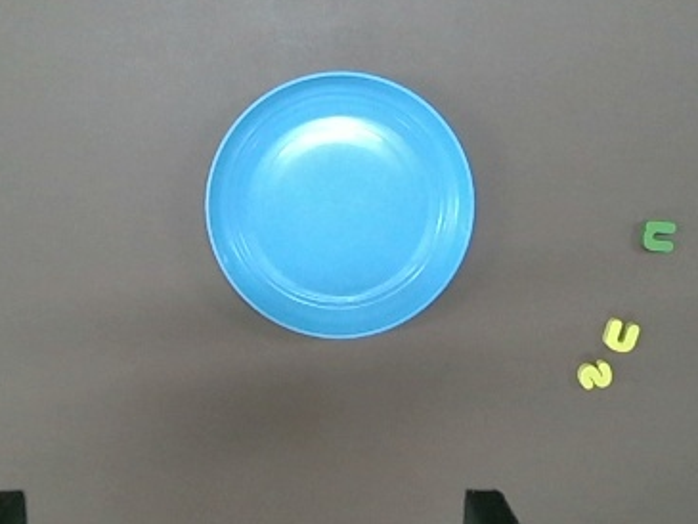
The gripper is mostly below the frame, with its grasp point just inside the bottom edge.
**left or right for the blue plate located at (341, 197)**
right

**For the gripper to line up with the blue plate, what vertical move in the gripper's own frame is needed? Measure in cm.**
up: 4.9 centimeters

